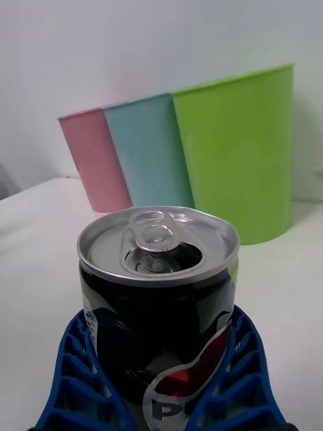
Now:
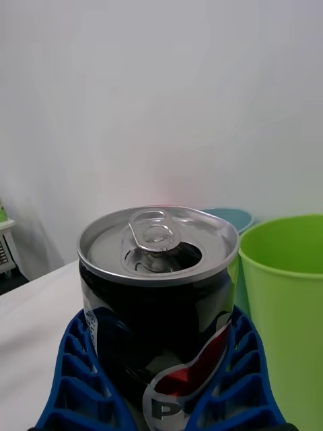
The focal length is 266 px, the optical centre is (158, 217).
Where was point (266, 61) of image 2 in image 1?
out of view
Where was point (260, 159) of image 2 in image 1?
[196, 34]
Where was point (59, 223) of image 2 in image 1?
[19, 155]
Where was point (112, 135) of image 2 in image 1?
[62, 37]
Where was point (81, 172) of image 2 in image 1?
[35, 88]
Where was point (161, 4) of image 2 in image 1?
out of view
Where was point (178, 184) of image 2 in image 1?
[128, 78]
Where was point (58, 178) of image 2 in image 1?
[12, 103]
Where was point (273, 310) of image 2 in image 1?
[196, 130]
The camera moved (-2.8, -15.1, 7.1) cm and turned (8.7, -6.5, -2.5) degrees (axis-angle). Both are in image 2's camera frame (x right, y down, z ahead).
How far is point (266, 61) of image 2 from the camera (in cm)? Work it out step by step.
Match in image 1: out of view, so can't triangulate
Estimated depth ≈ 35.5 cm
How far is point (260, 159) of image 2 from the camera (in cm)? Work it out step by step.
Match in image 1: (196, 34)
Lens distortion: too large to triangulate
Estimated depth ≈ 41.1 cm
